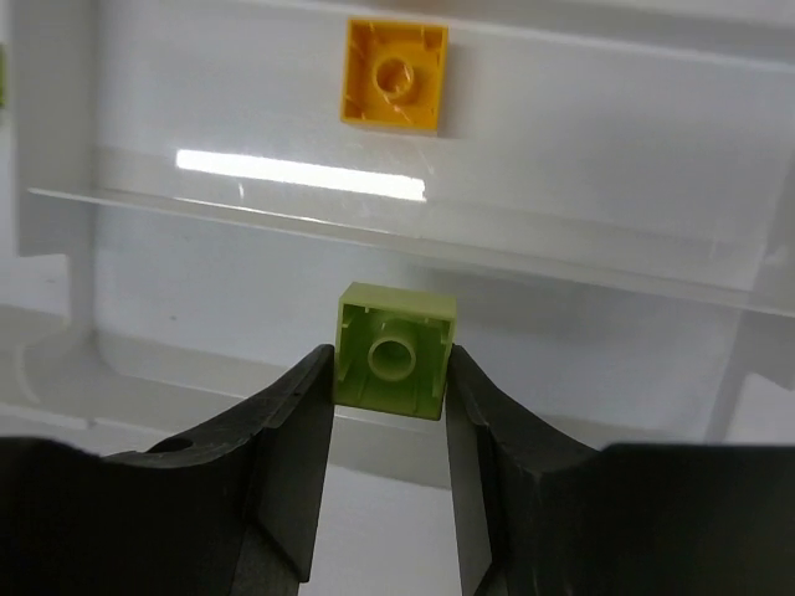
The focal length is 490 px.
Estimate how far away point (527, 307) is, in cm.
18.8
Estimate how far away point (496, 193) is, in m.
0.180
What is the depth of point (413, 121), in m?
0.160
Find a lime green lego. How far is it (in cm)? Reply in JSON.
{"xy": [395, 334], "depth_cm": 13.3}
